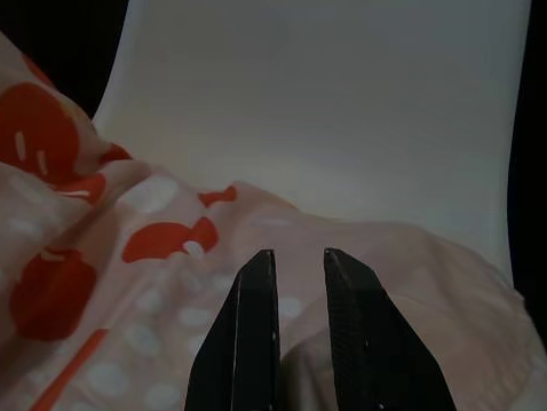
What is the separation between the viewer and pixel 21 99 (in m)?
0.231

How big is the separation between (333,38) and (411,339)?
0.360m

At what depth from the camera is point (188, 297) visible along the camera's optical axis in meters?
0.180

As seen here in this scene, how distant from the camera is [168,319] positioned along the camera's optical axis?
169 mm

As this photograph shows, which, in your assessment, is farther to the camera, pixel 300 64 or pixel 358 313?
pixel 300 64

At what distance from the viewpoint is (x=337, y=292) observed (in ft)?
0.320

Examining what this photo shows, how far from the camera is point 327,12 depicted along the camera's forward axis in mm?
393

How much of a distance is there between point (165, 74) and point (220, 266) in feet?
0.928

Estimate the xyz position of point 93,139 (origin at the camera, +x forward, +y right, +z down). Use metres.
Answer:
(0.278, -0.109, -0.040)

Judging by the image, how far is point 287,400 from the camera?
95 millimetres

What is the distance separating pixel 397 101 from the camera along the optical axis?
40.1 centimetres

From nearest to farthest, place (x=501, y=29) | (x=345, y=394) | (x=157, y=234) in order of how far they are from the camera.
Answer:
1. (x=345, y=394)
2. (x=157, y=234)
3. (x=501, y=29)

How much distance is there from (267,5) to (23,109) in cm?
24.4

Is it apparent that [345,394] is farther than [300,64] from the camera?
No

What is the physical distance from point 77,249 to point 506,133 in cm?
33.5

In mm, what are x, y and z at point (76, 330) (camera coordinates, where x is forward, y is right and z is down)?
(192, -83, 52)

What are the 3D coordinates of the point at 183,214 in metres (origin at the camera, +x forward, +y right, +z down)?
(0.261, -0.051, 0.005)

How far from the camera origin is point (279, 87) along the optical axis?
42.7 centimetres

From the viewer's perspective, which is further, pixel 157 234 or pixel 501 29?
pixel 501 29

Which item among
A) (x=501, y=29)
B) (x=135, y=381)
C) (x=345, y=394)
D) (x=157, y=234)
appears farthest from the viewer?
(x=501, y=29)

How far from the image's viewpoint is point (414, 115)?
15.74 inches

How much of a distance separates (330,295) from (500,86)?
334mm

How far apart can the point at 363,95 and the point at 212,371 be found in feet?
1.205
